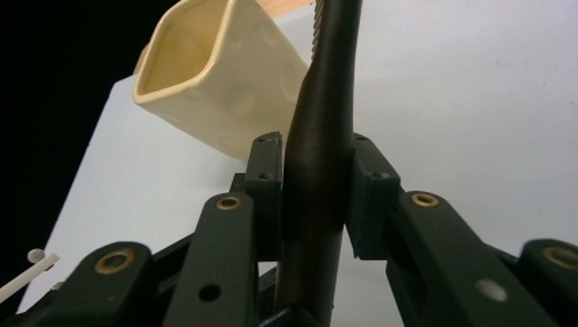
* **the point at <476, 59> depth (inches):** 7.8
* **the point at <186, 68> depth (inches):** 9.1
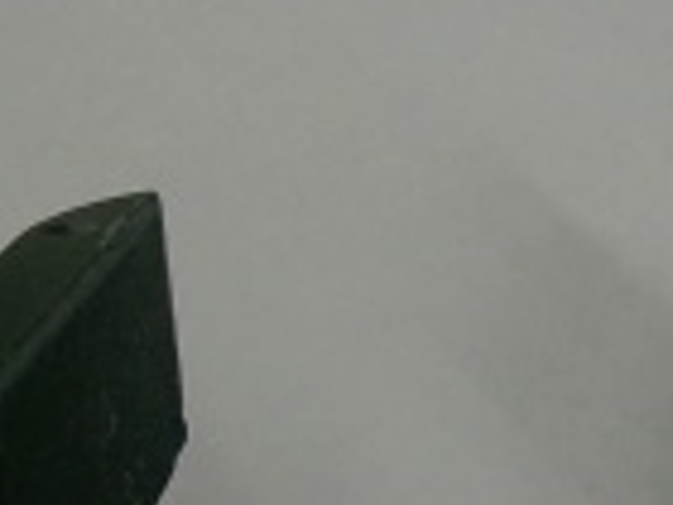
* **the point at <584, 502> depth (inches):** 5.3
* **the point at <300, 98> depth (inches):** 7.3
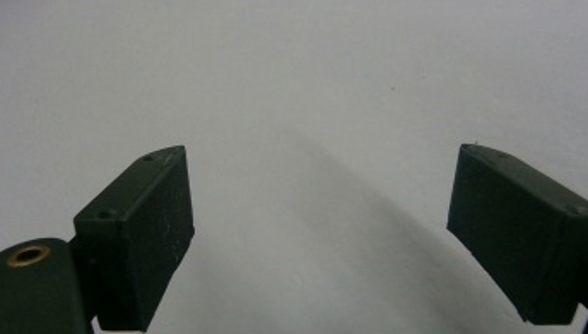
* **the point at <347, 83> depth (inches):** 6.8
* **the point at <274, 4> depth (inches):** 8.2
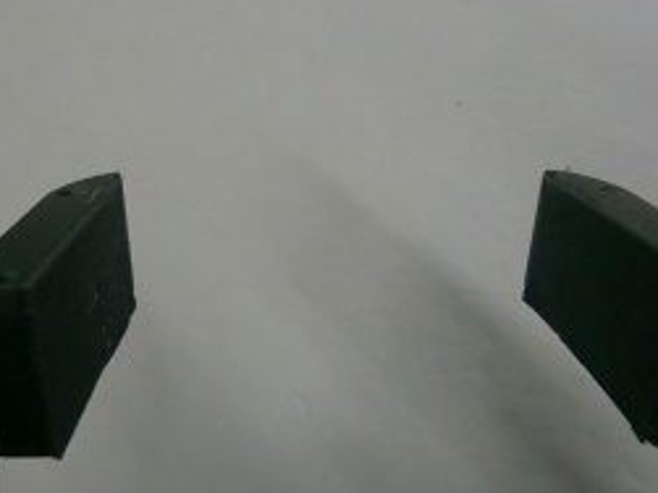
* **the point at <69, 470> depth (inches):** 5.5
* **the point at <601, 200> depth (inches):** 3.5
